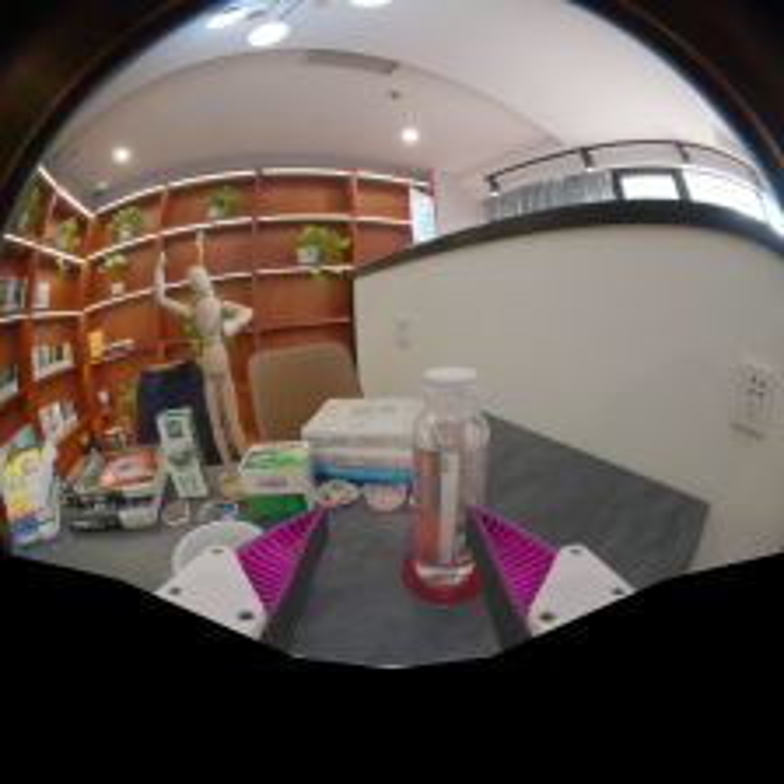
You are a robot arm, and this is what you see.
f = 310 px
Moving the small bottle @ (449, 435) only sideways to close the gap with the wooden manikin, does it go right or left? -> left
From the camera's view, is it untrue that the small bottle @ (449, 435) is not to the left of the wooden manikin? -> no
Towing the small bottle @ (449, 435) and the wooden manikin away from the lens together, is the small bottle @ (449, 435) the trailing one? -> yes
